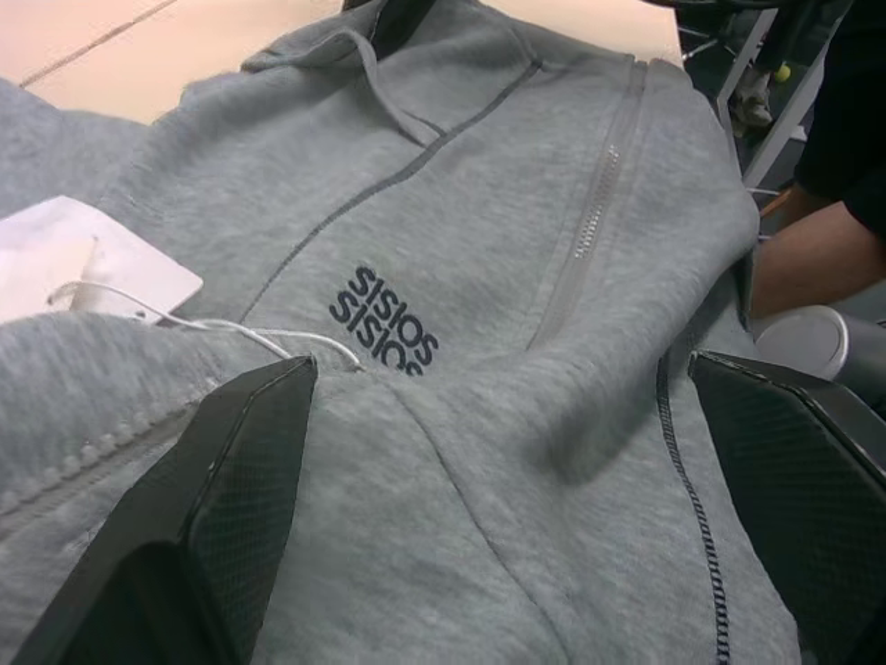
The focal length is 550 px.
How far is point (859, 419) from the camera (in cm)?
6.8
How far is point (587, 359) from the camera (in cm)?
12.5
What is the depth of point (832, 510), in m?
0.066
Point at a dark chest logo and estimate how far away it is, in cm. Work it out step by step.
Location: (385, 319)
Edge pixels: (345, 285), (428, 368)
Apparent span = sqrt((428 - 345)^2 + (368 - 285)^2) = 117 px
Physical span: about 3.4 cm
Depth = focal length * physical span / apparent span = 550 * 3.4 / 117 = 16.0 cm
